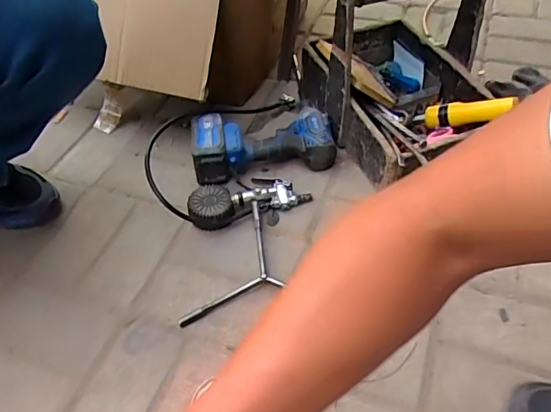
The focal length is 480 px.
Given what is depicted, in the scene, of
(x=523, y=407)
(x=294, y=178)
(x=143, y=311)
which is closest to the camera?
(x=523, y=407)

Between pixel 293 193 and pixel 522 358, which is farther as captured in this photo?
pixel 293 193

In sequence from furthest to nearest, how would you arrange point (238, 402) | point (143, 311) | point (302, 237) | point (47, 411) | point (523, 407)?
point (302, 237) > point (143, 311) > point (47, 411) > point (523, 407) > point (238, 402)

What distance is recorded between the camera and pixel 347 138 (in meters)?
0.838

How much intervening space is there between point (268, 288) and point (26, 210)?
41.6 centimetres

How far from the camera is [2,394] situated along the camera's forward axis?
59.8 centimetres

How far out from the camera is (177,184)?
831 millimetres

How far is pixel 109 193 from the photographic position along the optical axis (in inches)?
32.50

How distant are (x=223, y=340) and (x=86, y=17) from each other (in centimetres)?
43.9

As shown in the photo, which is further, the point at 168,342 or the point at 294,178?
the point at 294,178

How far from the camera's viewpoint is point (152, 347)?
2.097ft

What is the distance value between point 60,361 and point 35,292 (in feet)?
0.396

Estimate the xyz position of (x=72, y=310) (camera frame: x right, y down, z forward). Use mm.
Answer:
(-288, 148, 680)

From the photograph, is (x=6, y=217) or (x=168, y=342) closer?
(x=168, y=342)

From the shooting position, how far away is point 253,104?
103.1cm

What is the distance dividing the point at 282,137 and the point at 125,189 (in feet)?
0.948

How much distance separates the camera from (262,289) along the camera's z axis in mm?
679

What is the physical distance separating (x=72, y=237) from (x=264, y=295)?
0.328 meters

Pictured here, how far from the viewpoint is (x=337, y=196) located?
0.801 metres

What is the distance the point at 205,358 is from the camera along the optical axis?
2.074ft

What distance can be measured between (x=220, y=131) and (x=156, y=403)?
43.1cm

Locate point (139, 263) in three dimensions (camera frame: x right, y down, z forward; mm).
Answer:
(-208, 89, 735)

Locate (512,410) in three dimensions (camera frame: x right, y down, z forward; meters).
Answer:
(0.261, 0.224, 0.532)
